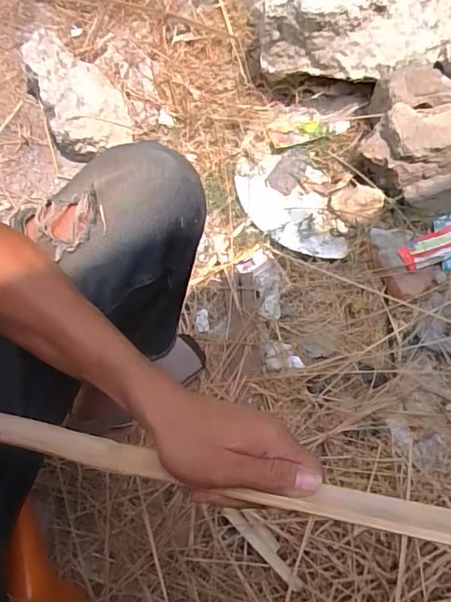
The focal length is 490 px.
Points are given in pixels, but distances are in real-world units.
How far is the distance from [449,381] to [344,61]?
60.3cm

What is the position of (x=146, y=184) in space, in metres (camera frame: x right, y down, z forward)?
(-0.069, -0.100, 0.430)

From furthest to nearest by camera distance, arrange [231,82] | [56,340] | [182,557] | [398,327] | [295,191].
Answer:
[231,82], [295,191], [398,327], [182,557], [56,340]

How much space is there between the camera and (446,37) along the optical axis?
95.6 centimetres

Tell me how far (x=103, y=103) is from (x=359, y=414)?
767mm

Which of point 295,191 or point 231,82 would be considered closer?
point 295,191

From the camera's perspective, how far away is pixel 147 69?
43.19 inches

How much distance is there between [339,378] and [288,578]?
325mm

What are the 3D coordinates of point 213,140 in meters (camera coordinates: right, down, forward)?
(-0.027, -0.331, 1.038)

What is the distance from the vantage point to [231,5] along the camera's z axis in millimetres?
1145

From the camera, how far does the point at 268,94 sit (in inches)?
41.66

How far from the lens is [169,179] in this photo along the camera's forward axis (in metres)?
0.439

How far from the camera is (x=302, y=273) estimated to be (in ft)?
2.969

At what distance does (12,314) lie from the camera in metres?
0.386

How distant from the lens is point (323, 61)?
943 mm

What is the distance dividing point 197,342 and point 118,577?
0.396 m

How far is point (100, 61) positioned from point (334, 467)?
0.965 meters

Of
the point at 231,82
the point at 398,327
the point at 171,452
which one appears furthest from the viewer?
the point at 231,82

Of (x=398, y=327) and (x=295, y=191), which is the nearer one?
(x=398, y=327)

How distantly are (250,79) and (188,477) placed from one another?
3.161 feet

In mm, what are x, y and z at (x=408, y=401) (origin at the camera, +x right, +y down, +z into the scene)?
(305, 170, 811)

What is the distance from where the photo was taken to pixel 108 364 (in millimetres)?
352

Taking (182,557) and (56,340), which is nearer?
(56,340)
